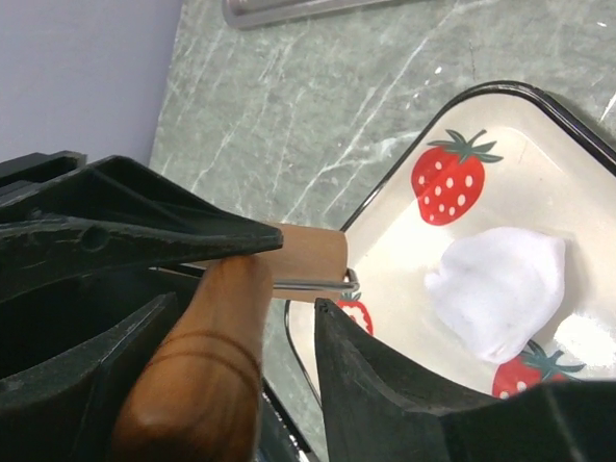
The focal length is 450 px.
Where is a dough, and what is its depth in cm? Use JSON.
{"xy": [496, 283], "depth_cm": 24.8}
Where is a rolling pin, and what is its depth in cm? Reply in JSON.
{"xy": [186, 426], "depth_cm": 8.5}
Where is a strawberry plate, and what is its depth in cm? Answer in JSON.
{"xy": [505, 165], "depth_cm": 25.6}
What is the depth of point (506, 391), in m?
0.260
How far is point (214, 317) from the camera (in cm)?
11.6
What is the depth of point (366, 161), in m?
0.341
